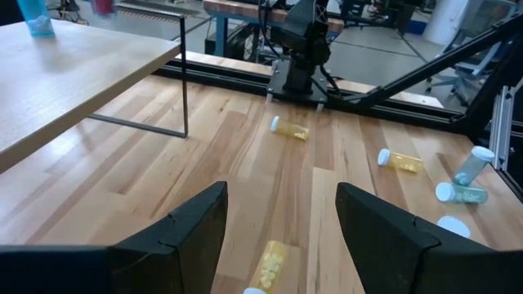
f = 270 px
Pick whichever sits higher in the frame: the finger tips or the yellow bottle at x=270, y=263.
The finger tips.
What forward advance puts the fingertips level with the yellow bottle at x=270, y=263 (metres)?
0.115 metres forward.
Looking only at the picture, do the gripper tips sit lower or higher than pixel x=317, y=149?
Lower.
